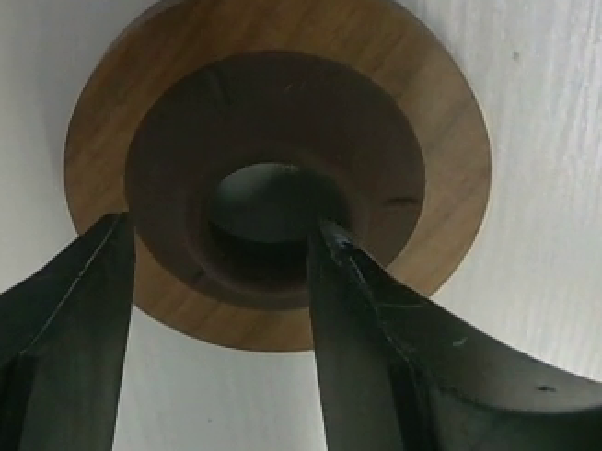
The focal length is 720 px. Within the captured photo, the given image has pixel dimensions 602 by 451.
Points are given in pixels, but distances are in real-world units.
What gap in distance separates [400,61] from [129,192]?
0.217 feet

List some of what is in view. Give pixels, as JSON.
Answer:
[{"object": "brown wooden ring", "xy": [267, 118]}]

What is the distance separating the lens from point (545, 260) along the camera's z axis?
19.6cm

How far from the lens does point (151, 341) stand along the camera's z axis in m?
0.209

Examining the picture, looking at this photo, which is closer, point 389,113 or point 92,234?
point 92,234

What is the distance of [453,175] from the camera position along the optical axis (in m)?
0.167

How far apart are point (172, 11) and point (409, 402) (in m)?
0.101

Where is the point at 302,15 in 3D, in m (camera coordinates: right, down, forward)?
(0.000, -0.043, 0.144)

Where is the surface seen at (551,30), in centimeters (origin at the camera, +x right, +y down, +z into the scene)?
(5.4, -4.3, 16.1)

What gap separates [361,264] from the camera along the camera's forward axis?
0.385 feet

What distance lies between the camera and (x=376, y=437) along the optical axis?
87 mm

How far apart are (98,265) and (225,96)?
5.2 centimetres

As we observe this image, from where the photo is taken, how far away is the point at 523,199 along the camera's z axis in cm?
18.5

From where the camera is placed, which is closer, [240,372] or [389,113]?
[389,113]

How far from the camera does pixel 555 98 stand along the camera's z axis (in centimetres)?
17.0

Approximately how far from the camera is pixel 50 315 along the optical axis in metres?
0.090

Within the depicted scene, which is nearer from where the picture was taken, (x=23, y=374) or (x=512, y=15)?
(x=23, y=374)

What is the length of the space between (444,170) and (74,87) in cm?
8.8
